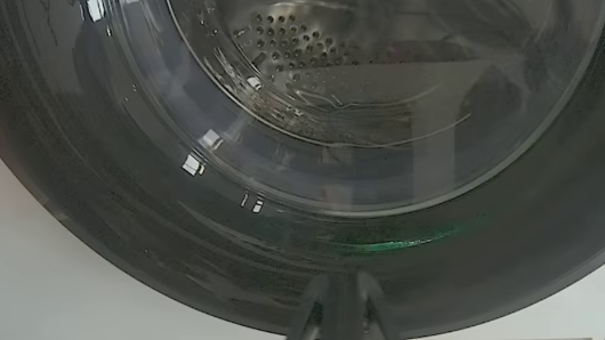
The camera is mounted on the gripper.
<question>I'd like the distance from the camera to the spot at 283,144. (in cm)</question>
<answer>43.0 centimeters</answer>
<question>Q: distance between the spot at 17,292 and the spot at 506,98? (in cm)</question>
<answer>45.9 centimeters</answer>
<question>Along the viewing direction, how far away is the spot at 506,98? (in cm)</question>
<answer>37.9 centimeters</answer>
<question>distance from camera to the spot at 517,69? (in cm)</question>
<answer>36.8 centimeters</answer>
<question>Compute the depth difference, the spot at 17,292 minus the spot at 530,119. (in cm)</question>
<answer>15.3 centimeters</answer>
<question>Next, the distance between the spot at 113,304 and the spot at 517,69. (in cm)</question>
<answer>40.0 centimeters</answer>
